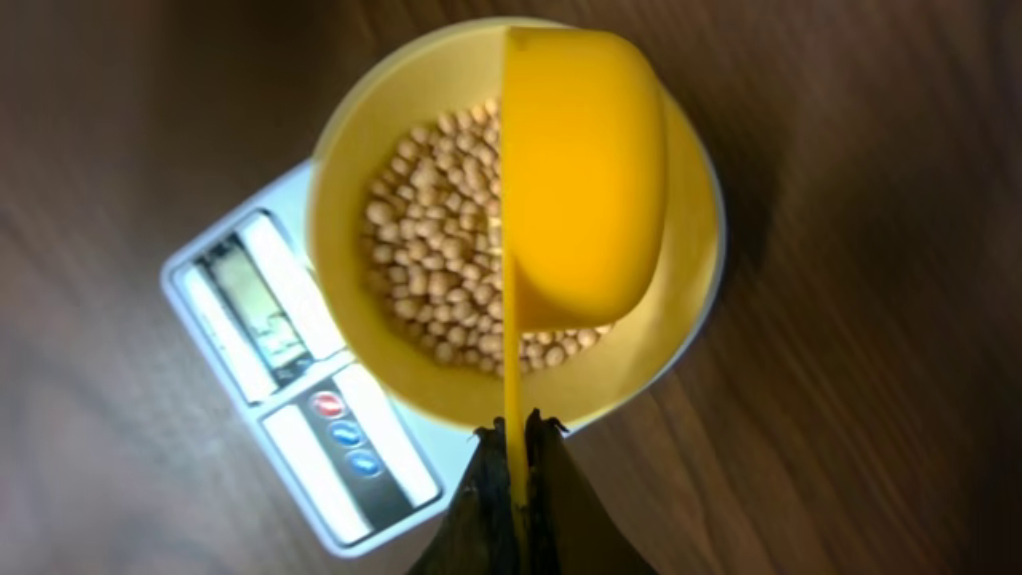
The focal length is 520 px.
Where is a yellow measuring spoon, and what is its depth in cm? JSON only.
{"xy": [583, 160], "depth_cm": 10.2}
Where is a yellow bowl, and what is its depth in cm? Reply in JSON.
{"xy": [438, 77], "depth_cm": 15.9}
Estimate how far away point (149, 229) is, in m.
0.237
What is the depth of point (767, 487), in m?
0.231
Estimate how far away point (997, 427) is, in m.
0.227
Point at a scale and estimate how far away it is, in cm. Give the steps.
Pixel: (371, 462)
Edge pixels: (228, 213), (415, 524)
Span in pixels = sqrt((415 - 228)^2 + (524 - 213)^2) = 363 px
True span: about 15.2 cm
Depth = focal length * true span / span in pixels = 520 * 15.2 / 363 = 21.8 cm
